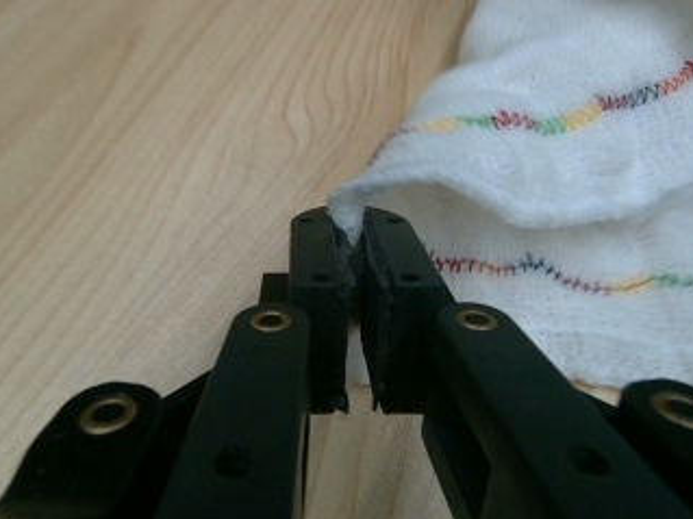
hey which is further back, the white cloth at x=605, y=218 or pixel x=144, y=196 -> pixel x=144, y=196
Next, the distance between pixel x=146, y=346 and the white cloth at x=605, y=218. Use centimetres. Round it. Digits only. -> 11
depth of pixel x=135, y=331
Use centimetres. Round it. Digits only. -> 12
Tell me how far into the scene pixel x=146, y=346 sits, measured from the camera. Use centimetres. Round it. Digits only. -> 12
